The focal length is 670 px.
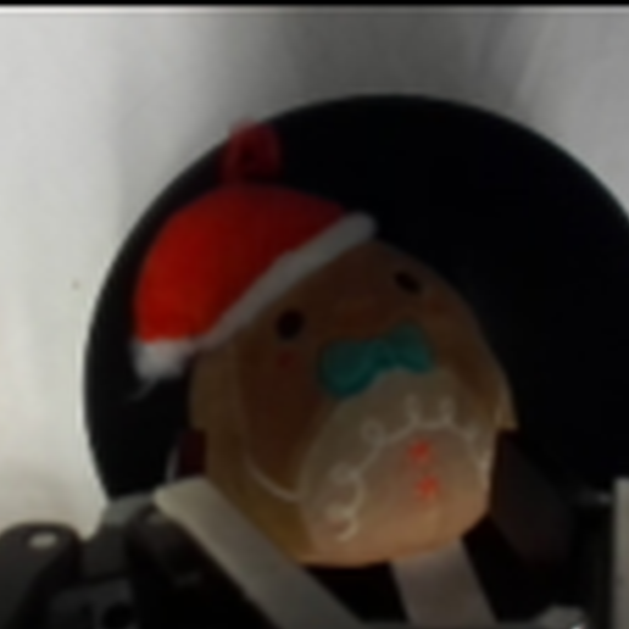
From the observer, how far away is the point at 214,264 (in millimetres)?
187

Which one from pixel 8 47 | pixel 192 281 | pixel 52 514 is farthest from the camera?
pixel 52 514

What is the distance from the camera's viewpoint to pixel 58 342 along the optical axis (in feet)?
0.843

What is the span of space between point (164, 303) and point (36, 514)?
136 mm

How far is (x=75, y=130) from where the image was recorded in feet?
0.812

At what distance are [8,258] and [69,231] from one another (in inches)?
1.07

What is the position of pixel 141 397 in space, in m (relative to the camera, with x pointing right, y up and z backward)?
(-0.059, -0.029, -0.224)

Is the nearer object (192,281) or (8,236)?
(192,281)

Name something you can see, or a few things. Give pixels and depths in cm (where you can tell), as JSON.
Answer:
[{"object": "potato", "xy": [353, 414]}, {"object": "glossy black bowl", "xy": [553, 219], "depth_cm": 22.3}]

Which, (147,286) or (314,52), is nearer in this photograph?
(147,286)

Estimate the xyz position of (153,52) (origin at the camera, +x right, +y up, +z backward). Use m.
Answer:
(-0.059, 0.095, -0.246)

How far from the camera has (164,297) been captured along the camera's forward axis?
0.192 metres

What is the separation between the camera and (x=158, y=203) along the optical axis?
202mm

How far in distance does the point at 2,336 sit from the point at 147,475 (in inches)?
3.47

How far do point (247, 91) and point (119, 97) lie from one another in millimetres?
47

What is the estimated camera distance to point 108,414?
0.208m

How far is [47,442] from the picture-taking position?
262mm

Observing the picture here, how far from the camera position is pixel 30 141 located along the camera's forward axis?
9.72 inches
